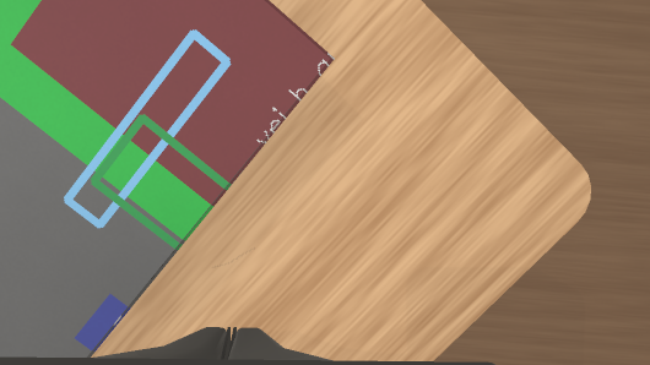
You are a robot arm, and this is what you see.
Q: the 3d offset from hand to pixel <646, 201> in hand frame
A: 12.9 cm right; 3.3 cm up; 3.6 cm forward.
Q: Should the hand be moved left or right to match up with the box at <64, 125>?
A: Left.
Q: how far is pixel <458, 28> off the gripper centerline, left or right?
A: 6.5 cm right.
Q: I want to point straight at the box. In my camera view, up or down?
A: Up.
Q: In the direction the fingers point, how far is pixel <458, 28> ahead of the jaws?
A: 3.6 cm.
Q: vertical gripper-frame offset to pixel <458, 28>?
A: 8.5 cm up.
